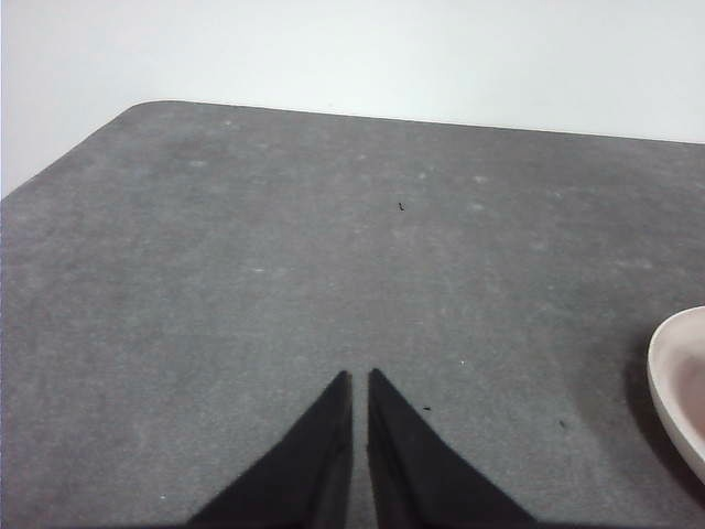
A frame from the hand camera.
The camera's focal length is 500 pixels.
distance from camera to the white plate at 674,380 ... 30 centimetres.
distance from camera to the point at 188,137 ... 59 centimetres.
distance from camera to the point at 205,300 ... 33 centimetres.
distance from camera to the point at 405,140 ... 64 centimetres.
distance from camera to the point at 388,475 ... 9 centimetres.
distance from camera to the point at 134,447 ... 24 centimetres.
